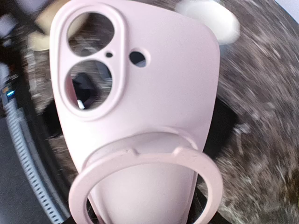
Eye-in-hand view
Seen from the camera, the pink phone case located at column 140, row 93 lies at a depth of 60 millimetres.
The z-distance from the camera to the point at column 269, row 209 is 212 millimetres.
The pink phone case located at column 140, row 93 and the point at column 269, row 209 are 356 millimetres apart.
How much farther the point at column 101, row 21 is than the point at column 231, row 78 from the camera: 73 millimetres.
